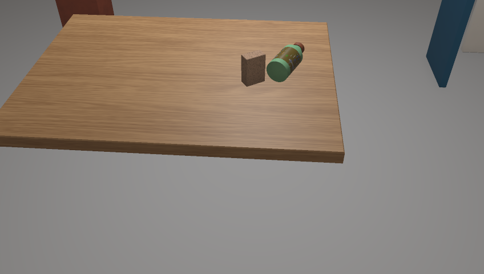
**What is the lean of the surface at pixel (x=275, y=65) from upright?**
0 deg

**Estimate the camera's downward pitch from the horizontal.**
40 deg

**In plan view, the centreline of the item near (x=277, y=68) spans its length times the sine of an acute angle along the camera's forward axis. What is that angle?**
61 deg

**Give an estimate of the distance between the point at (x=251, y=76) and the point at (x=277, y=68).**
2 inches

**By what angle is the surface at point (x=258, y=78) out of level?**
90 deg

